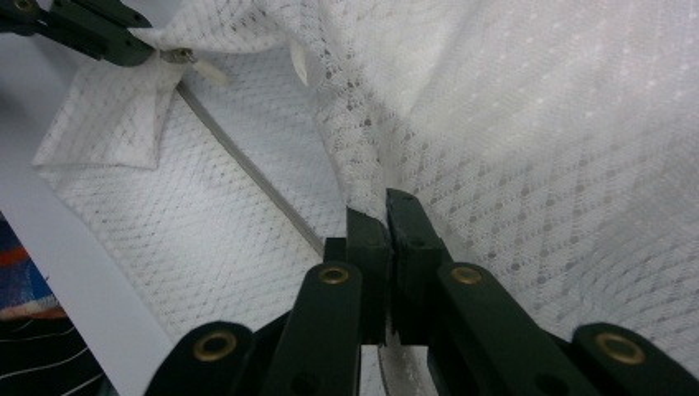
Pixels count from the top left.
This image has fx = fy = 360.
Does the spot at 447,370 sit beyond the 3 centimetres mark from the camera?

yes

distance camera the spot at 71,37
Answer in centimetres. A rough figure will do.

18 centimetres

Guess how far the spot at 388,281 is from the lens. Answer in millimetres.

83 millimetres

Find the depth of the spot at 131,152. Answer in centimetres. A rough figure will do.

21 centimetres

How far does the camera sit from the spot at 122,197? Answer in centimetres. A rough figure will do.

21 centimetres

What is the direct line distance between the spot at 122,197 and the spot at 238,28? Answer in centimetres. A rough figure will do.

12 centimetres

